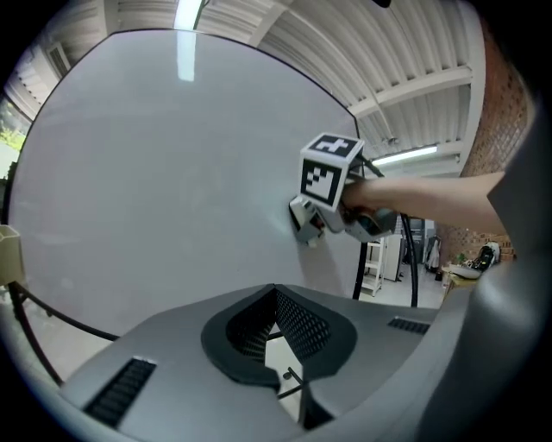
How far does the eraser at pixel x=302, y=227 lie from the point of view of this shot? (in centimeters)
Depth: 26.4 centimeters.
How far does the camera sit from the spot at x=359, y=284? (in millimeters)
Around 442 millimeters.
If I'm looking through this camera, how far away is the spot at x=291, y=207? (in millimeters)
290 millimeters, roughly.
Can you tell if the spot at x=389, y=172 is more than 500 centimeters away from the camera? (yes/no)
No
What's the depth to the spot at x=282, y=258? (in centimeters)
Estimated at 29.4 centimeters.
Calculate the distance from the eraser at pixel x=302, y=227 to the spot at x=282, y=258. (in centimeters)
roughly 8.9 centimeters
